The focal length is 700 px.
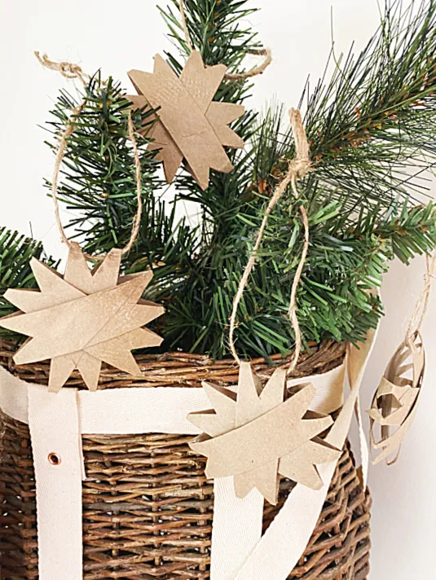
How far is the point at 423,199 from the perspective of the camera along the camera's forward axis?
27.3 inches

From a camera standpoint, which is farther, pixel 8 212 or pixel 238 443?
pixel 8 212

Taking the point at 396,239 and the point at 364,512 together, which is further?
the point at 364,512

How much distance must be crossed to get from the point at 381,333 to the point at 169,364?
0.34 meters

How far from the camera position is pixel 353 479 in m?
0.56

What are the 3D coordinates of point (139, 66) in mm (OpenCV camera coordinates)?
(-89, -254, 792)

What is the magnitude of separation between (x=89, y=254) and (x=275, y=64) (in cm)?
36

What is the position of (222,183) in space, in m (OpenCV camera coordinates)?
(0.00, -0.08, 0.52)

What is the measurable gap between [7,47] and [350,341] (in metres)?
0.55

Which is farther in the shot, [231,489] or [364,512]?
[364,512]

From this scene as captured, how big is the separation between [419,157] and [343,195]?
0.22 m

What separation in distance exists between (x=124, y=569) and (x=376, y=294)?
289 mm

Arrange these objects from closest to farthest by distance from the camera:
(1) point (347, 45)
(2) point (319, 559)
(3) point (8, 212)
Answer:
(2) point (319, 559), (1) point (347, 45), (3) point (8, 212)

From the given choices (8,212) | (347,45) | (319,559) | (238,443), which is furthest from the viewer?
(8,212)

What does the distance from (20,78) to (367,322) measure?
53 cm

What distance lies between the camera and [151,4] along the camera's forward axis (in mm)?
773

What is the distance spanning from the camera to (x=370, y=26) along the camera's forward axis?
2.29 feet

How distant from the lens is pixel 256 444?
1.43ft

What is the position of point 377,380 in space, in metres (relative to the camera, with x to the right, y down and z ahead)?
(0.17, 0.10, 0.74)

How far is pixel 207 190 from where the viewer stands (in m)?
0.52

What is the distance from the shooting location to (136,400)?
46 cm

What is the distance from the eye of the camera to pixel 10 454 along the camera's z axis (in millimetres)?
521

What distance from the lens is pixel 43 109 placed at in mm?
827
